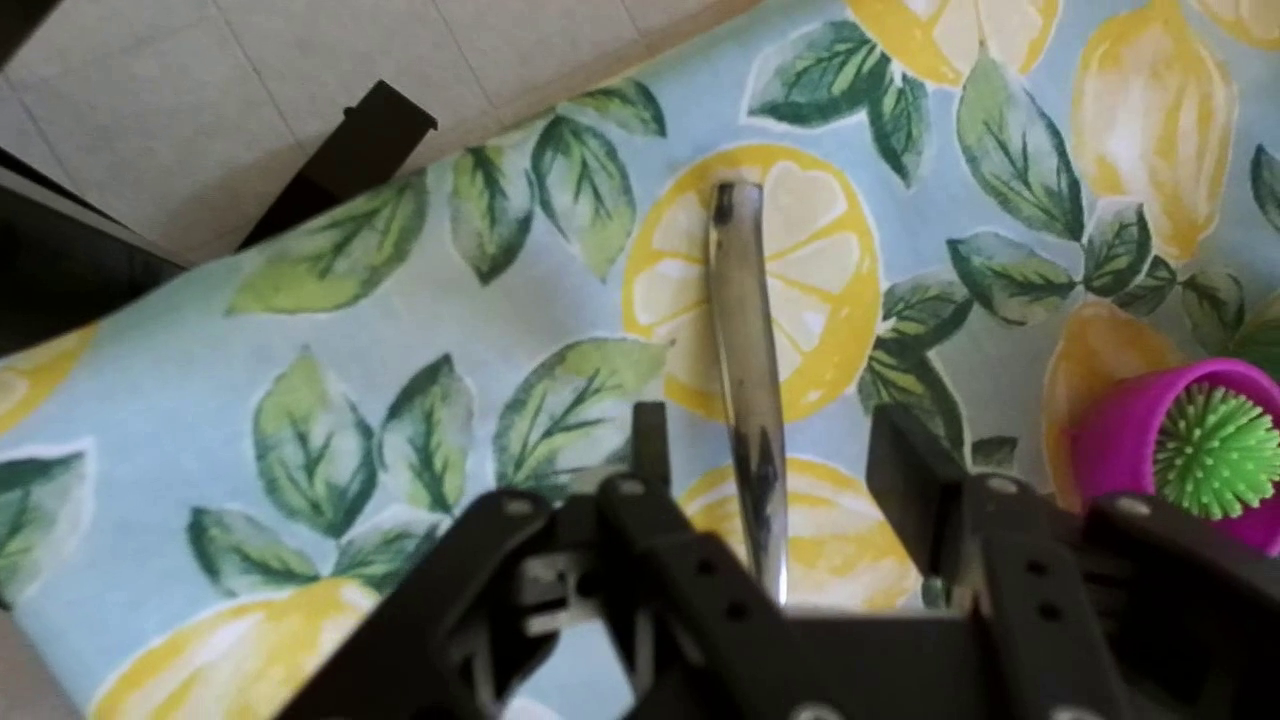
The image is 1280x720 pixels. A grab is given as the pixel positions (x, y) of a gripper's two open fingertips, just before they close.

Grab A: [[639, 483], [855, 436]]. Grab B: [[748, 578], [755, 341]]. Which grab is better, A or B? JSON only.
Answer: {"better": "A", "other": "slips"}

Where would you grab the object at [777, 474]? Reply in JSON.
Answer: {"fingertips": [[680, 431], [810, 425]]}

